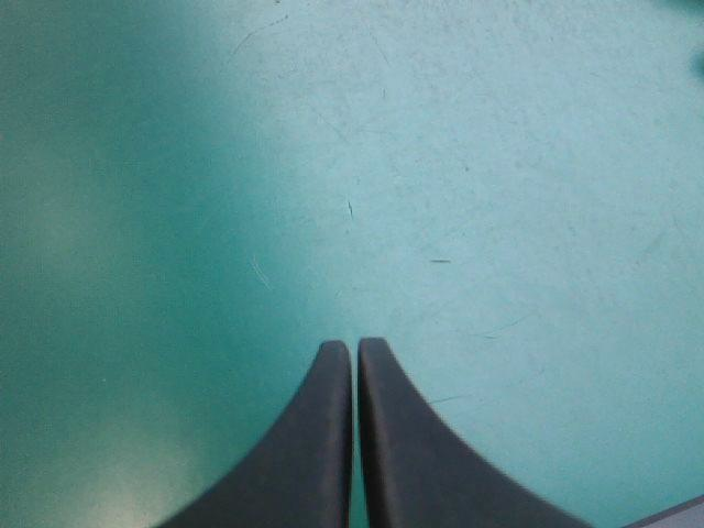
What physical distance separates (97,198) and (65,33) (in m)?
0.108

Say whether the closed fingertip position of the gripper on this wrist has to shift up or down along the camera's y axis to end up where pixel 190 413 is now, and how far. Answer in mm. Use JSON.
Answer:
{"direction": "down", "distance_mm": 45}

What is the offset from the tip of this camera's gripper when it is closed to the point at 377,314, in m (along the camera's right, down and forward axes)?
(0.012, 0.004, 0.130)

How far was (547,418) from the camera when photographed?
23.3 centimetres

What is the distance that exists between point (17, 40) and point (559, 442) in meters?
0.350

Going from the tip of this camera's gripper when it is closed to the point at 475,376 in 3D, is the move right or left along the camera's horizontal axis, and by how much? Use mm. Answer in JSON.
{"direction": "right", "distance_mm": 55}

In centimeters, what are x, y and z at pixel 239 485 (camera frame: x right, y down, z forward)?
(-1.3, 3.0, 6.7)

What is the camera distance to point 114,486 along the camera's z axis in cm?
23.0

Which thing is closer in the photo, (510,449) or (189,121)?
(510,449)

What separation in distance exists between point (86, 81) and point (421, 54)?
18.4 centimetres

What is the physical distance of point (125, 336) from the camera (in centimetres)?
25.2

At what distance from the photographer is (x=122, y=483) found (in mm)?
230

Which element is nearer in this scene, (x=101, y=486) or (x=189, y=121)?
(x=101, y=486)

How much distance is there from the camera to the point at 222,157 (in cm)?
28.1

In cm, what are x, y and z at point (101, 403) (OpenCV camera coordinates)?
(-10.8, 7.3, 24.2)

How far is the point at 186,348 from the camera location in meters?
0.249

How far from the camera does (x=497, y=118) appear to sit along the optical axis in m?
0.282

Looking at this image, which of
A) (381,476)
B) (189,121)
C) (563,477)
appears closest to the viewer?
(381,476)

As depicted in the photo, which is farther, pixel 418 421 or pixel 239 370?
pixel 239 370

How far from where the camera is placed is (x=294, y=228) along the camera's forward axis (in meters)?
0.266

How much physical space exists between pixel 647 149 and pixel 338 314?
0.571 feet

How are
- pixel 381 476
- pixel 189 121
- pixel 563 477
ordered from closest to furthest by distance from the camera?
pixel 381 476 < pixel 563 477 < pixel 189 121

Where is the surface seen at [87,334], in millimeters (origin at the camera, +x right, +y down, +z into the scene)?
(-120, 45, 252)

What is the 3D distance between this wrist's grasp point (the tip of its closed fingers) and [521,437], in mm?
142

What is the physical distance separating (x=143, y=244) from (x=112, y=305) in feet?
0.104

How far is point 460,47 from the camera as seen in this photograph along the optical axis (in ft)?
0.978

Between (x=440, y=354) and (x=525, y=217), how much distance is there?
0.079 metres
